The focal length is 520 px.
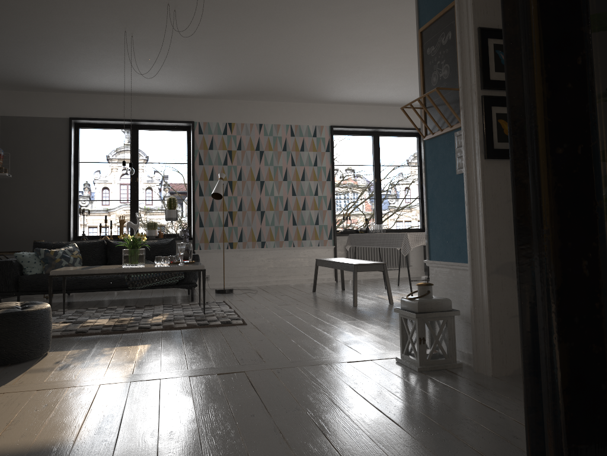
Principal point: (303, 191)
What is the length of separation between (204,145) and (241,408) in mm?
6330

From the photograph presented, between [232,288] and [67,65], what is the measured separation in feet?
12.0

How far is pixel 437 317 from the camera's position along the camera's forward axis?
3.03 meters

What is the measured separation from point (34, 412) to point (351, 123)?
23.8 ft

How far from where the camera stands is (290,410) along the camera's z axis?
7.74 ft

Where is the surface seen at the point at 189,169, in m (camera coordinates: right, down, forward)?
(-1.84, -0.36, 8.45)

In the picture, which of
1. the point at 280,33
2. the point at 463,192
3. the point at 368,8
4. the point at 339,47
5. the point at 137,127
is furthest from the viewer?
the point at 137,127

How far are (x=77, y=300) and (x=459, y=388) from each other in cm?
571

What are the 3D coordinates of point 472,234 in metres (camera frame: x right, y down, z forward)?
(0.96, 0.24, 2.97)

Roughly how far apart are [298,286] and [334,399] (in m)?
5.63

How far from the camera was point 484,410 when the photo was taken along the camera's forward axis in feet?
7.54

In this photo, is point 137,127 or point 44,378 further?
point 137,127

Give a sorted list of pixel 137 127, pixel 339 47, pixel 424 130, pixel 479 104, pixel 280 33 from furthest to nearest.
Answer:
pixel 137 127 > pixel 339 47 > pixel 280 33 > pixel 424 130 > pixel 479 104

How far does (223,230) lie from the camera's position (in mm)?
7509

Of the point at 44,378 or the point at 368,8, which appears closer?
the point at 44,378

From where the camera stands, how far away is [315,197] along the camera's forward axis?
28.7 ft

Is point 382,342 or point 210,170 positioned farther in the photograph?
point 210,170

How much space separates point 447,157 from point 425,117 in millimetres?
395

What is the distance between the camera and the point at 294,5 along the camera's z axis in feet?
16.6

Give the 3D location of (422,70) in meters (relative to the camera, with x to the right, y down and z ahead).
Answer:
(0.81, -0.83, 3.59)

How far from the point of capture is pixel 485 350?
9.40 feet

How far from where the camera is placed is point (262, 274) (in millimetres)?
8396

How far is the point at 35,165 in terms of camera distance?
769 centimetres
